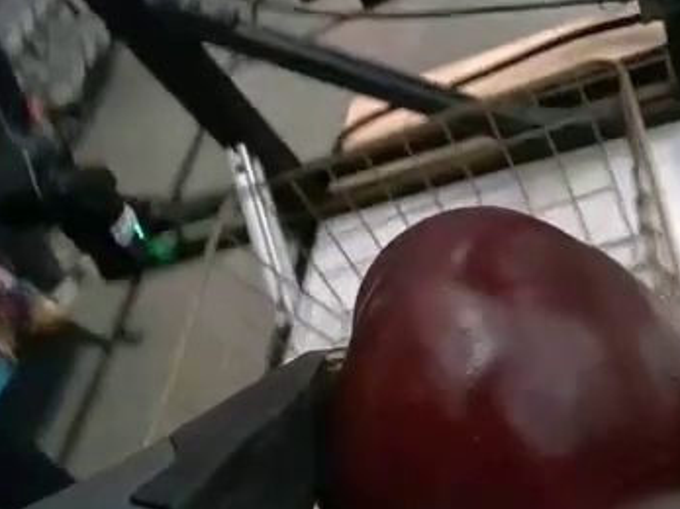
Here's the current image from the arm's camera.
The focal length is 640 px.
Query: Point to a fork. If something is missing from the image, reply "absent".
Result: absent
